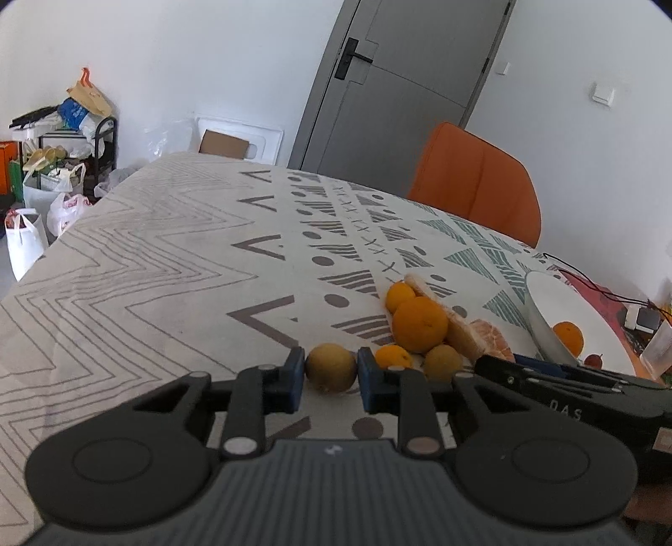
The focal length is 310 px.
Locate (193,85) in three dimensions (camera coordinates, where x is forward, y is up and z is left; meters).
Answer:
(1.212, 0.964, 0.689)

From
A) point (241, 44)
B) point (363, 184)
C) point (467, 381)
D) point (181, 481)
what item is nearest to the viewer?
point (181, 481)

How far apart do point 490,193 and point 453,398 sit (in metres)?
0.847

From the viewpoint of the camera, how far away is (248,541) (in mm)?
34

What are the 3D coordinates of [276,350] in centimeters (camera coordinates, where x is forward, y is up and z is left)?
(17.2, -4.0, 3.2)

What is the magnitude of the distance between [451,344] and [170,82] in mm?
1670

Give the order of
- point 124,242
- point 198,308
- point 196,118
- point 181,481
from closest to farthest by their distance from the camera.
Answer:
1. point 181,481
2. point 198,308
3. point 124,242
4. point 196,118

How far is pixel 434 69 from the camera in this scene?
1315mm

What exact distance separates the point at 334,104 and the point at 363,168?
395 millimetres

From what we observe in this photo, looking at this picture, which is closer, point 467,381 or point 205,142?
point 467,381

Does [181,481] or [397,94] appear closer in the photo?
[181,481]

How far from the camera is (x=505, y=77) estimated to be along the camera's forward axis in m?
1.201

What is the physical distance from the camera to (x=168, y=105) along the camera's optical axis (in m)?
1.238

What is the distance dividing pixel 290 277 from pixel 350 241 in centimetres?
9.8

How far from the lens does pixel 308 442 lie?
60 mm

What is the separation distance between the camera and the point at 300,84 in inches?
51.73

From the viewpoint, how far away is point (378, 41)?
120.4 centimetres

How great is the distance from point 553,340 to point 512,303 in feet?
0.306

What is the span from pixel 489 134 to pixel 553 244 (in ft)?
2.377

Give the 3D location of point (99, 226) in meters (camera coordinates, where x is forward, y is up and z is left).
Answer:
(0.201, 0.044, 0.191)

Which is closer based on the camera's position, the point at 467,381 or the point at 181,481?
the point at 181,481

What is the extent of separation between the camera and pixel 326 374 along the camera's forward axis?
0.137m

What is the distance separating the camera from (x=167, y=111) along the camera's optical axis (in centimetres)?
125.6
